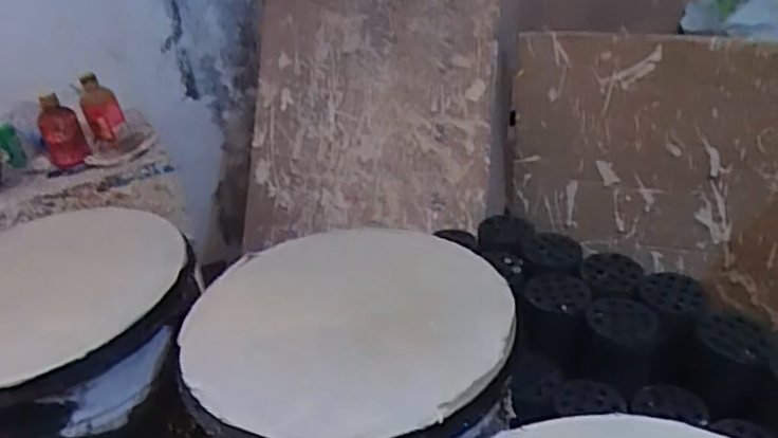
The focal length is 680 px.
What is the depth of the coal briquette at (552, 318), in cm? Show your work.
Edge pixels: (560, 273), (560, 363)
Real span: about 14.0 cm
Span in the image = 363 - 273 = 90 px
Depth = focal length * real span / span in the image = 680 * 14.0 / 90 = 105.8 cm
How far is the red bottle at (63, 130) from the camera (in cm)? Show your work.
Edge pixels: (45, 94), (74, 166)
Real span: about 14.2 cm
Span in the image = sqrt((74 - 45)^2 + (166 - 94)^2) = 78 px
Depth = focal length * real span / span in the image = 680 * 14.2 / 78 = 123.8 cm
